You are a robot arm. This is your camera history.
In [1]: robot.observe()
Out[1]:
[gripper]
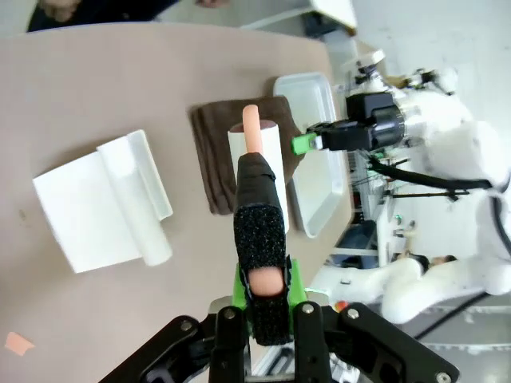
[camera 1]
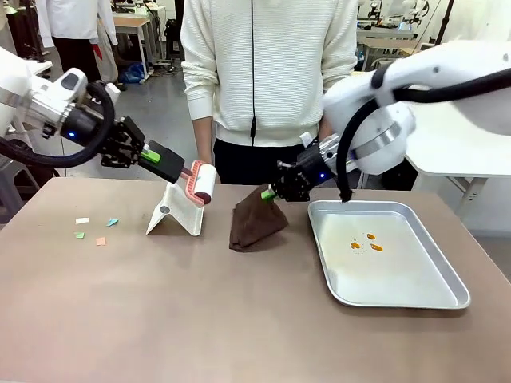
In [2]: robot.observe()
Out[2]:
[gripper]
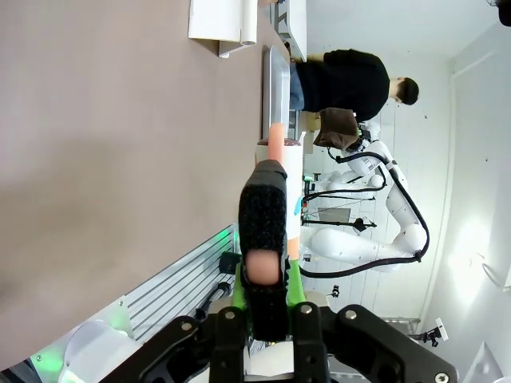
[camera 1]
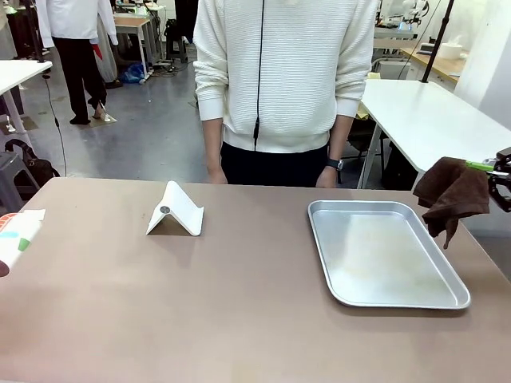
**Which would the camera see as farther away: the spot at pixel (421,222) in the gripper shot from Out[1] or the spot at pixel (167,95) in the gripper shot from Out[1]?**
The spot at pixel (421,222) in the gripper shot from Out[1].

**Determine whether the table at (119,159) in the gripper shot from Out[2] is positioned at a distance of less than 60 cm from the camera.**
Yes.

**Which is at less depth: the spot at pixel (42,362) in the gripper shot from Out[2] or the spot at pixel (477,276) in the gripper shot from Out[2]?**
The spot at pixel (42,362) in the gripper shot from Out[2].

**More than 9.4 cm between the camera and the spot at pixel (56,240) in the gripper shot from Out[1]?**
Yes.

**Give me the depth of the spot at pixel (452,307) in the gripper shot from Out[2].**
291.2 cm.

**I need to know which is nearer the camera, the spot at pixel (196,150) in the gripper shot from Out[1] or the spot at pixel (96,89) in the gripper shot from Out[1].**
The spot at pixel (96,89) in the gripper shot from Out[1].

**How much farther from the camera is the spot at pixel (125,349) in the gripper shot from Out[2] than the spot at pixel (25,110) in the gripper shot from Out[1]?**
20.0 cm.

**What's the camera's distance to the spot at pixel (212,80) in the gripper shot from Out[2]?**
49.3 cm.

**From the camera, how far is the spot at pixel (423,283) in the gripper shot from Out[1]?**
74.3 cm.

